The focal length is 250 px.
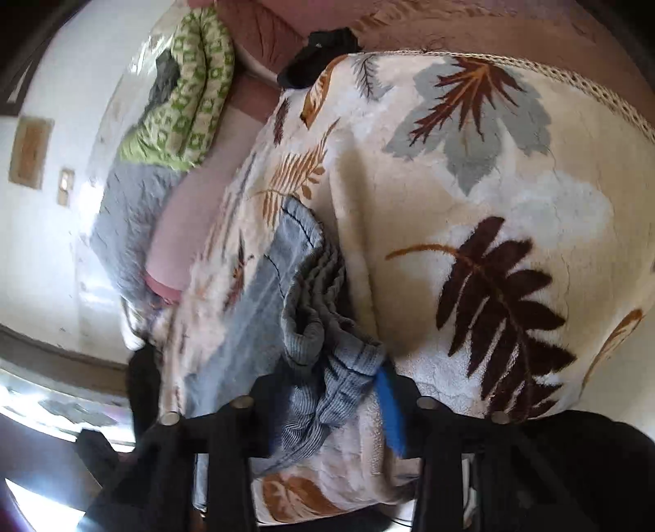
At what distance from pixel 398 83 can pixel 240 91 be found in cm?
54.6

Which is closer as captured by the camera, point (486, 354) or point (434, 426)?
point (434, 426)

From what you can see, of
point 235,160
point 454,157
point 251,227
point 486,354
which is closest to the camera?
point 486,354

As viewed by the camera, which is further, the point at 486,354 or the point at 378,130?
the point at 378,130

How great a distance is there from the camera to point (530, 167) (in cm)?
8.0

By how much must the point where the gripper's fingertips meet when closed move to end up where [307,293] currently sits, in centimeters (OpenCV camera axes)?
(-1.3, -3.3, 0.3)

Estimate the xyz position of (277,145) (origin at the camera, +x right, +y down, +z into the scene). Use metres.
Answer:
(-0.079, -0.212, 0.327)

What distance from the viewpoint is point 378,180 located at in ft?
0.500

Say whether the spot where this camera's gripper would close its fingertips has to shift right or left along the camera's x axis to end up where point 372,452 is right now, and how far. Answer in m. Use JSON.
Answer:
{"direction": "right", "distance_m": 0.021}

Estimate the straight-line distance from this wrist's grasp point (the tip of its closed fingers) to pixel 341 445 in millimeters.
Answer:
65

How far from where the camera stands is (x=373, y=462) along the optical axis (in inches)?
4.38

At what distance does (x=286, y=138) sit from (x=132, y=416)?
1.021 m

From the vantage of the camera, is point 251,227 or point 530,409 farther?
point 251,227

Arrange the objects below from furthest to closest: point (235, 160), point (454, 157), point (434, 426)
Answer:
1. point (235, 160)
2. point (454, 157)
3. point (434, 426)

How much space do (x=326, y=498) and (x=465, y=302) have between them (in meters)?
0.159

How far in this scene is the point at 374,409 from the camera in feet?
0.388

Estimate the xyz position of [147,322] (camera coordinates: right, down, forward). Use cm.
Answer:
(-75.7, 14.3, 83.5)

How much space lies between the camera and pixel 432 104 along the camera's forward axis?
0.128 metres

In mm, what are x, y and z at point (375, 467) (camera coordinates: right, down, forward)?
(24, 97, 110)

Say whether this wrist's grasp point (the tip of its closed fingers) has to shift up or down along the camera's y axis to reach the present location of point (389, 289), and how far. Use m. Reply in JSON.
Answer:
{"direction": "up", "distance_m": 0.035}

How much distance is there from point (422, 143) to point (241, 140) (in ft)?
1.929

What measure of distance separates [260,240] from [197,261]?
1.379ft

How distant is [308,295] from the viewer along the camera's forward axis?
0.434 feet

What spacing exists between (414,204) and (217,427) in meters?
0.139

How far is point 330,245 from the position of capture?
0.517 feet

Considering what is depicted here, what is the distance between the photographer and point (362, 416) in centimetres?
12.4

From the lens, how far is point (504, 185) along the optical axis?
0.300 ft
